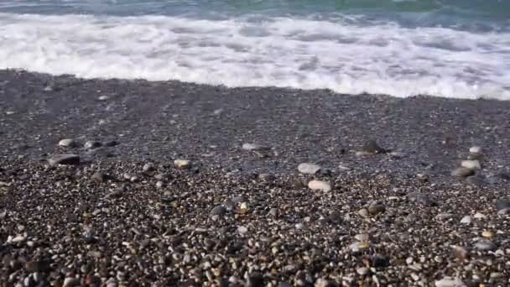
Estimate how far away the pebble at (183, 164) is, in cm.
427.5
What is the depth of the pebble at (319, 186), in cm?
394.9
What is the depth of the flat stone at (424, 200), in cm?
377.1
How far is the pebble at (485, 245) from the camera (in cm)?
309.0
